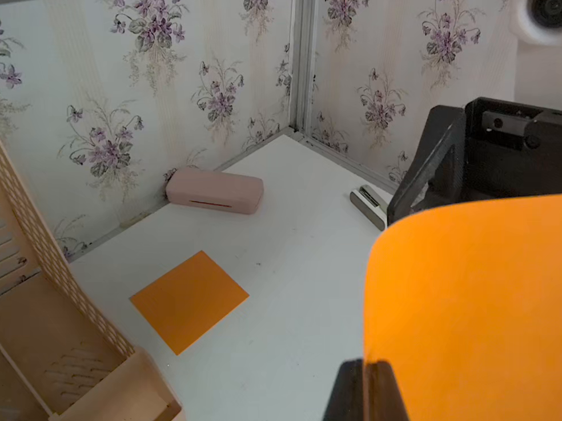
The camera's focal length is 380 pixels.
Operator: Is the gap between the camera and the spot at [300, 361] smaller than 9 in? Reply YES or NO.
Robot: NO
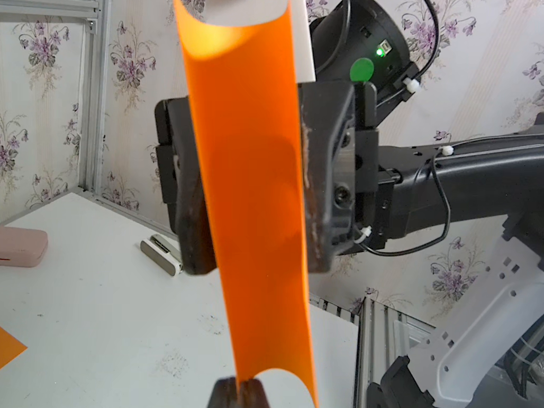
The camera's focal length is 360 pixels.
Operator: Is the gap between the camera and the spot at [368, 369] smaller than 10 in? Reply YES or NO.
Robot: NO
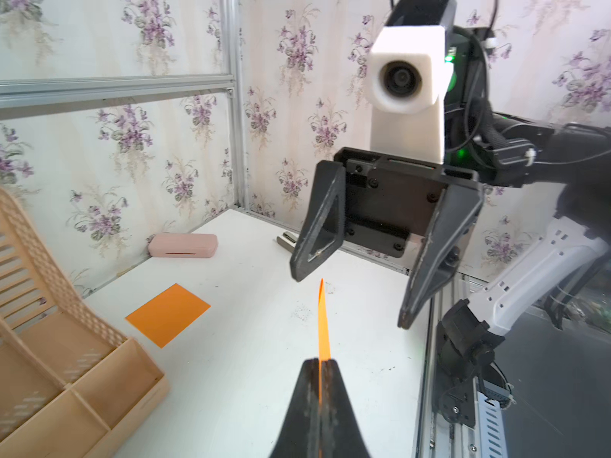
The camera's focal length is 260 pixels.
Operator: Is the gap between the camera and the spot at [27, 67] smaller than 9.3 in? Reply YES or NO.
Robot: NO
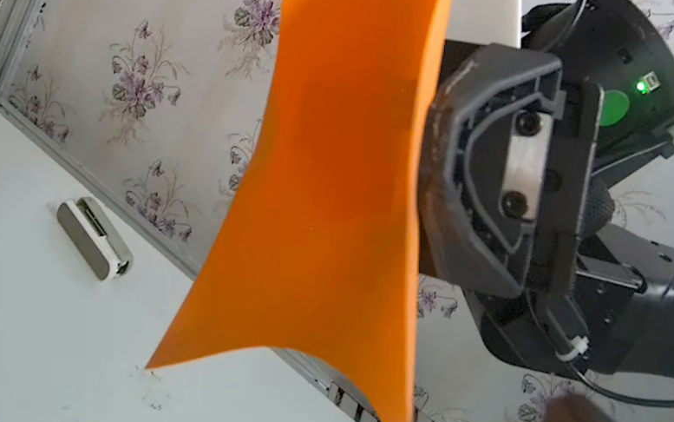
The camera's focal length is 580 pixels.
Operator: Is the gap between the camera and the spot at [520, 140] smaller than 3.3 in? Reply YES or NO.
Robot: NO
